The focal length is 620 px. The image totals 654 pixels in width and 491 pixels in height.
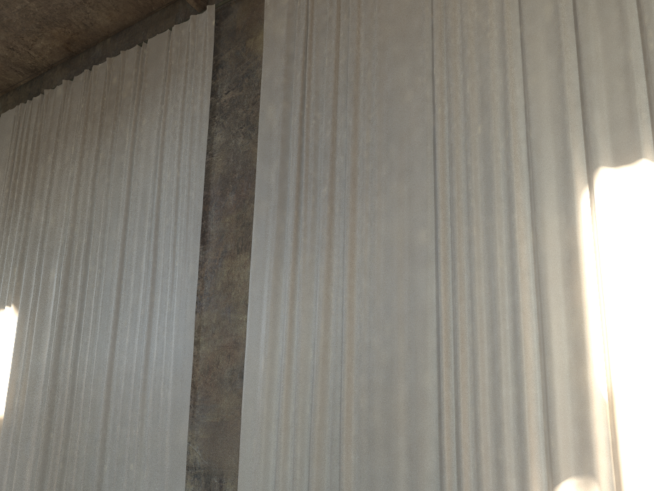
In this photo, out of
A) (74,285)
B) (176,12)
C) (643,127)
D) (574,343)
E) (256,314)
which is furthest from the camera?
(176,12)

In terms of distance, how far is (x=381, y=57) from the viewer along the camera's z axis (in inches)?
318

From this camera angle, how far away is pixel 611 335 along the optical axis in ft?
18.1

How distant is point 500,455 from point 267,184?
460 centimetres

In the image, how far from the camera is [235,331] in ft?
26.6

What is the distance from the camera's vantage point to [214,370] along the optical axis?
807 centimetres

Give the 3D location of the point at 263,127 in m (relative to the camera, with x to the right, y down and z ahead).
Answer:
(-0.87, -1.58, 8.79)

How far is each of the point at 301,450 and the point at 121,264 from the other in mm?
4419

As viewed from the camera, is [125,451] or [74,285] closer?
[125,451]

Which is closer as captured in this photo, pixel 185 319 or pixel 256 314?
pixel 256 314

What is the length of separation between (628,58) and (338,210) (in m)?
3.33

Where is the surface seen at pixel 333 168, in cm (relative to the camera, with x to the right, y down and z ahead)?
(7, -94, 791)

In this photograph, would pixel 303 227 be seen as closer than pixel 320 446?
No

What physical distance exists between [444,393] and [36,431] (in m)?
6.74

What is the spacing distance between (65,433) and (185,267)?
318 cm

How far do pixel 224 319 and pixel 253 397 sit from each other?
4.32 feet

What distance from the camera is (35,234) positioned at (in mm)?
11052

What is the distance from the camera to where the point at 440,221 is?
22.3 feet

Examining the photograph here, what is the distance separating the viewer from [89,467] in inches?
334

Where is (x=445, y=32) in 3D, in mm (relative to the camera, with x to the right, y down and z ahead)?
(1374, -2444, 7718)

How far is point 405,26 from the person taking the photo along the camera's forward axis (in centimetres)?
804

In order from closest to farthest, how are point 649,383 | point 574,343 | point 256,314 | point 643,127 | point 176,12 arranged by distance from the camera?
point 649,383 < point 574,343 < point 643,127 < point 256,314 < point 176,12

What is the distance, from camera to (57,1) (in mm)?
11179
